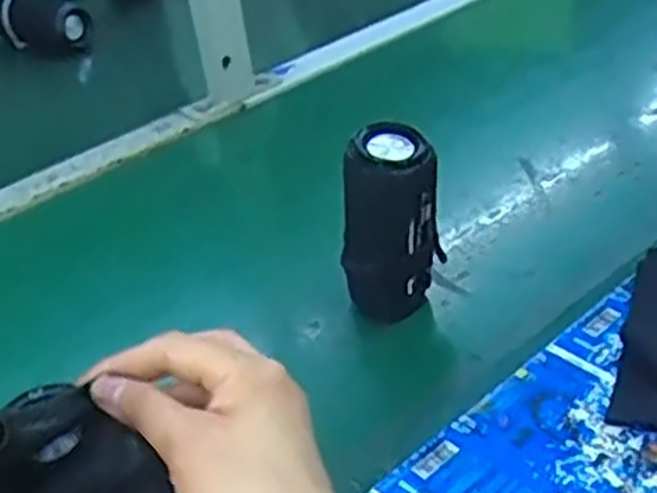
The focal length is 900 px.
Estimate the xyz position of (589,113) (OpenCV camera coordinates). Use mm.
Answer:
(255, -130, 871)

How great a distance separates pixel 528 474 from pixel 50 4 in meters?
0.840

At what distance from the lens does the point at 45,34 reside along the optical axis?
43.96 inches

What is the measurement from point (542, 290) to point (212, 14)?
44.4 centimetres

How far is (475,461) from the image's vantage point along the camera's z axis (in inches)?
21.65

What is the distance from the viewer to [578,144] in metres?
0.854

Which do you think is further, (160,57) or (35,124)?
(160,57)

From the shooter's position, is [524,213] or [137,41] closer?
[524,213]

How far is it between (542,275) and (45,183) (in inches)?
19.10

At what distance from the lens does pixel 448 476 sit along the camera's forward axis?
54.4cm

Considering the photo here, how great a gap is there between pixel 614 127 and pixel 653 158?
54mm

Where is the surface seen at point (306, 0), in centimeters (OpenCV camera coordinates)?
(-3.9, -45.0, 164.4)

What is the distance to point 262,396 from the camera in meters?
0.359

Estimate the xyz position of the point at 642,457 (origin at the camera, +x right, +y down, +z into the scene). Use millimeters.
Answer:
(192, 129, 545)

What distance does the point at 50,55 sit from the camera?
1.137 meters

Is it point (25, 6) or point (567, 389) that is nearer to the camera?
point (567, 389)

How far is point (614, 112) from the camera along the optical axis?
35.19 inches

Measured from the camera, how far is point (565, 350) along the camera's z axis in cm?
62.5

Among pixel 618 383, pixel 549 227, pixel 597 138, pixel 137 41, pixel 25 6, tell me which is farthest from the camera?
pixel 137 41

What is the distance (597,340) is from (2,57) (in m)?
0.845

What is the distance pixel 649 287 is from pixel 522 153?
241 mm

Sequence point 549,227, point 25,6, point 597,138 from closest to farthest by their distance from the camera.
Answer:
1. point 549,227
2. point 597,138
3. point 25,6

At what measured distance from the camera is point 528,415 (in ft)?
1.900
